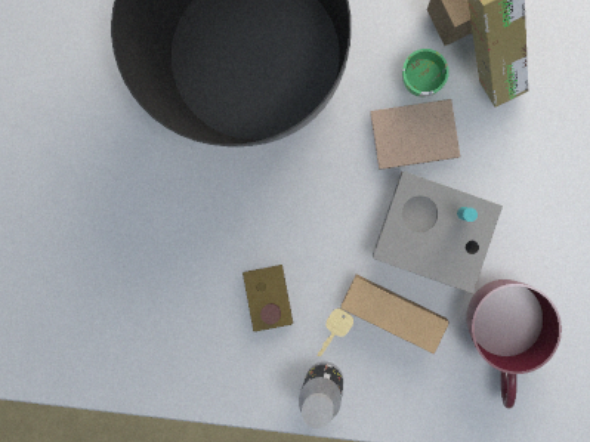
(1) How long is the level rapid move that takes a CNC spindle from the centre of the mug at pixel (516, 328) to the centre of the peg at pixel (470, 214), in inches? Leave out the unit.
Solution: 5.0
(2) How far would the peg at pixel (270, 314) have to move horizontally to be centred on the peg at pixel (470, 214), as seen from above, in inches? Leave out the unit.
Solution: 9.1
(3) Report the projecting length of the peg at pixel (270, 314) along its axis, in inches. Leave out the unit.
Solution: 0.3
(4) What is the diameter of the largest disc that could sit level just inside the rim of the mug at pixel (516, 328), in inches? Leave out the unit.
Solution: 3.4
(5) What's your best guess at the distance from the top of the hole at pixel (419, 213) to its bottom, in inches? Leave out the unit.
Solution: 0.3
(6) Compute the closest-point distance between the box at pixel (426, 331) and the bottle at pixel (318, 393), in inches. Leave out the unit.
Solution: 2.4
